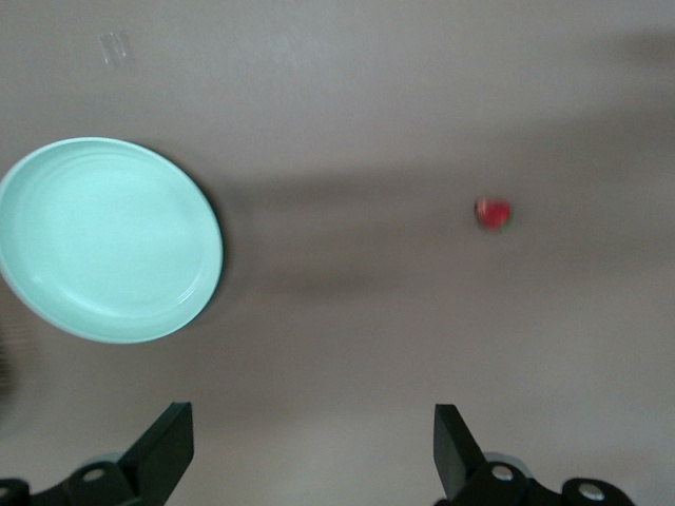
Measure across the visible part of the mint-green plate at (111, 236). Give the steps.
Real size ≈ 20.0 cm
Edge pixels: (111, 139), (111, 343)
Size in the image = 343 - 139 = 204 px
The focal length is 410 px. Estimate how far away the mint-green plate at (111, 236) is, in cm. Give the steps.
Distance from the camera = focal length · real size / size in the image = 410 · 20.0 / 204 = 40.2 cm
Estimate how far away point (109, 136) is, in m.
0.37
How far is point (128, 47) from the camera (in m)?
0.34
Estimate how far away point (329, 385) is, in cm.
47.7
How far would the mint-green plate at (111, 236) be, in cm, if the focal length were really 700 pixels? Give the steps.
Distance from the camera = focal length · real size / size in the image = 700 · 20.0 / 204 = 68.6 cm
